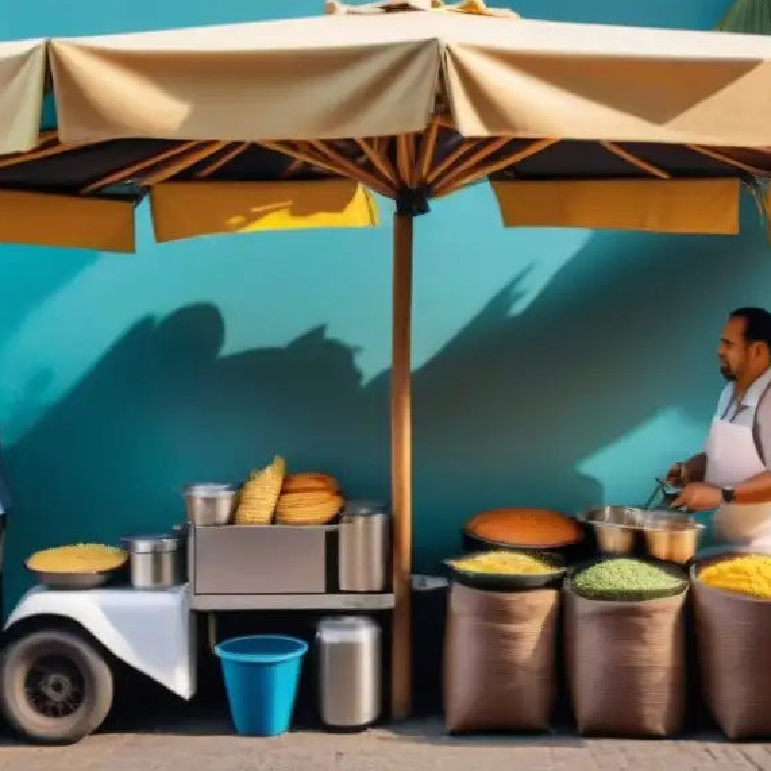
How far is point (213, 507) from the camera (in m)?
5.461
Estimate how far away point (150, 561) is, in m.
5.520
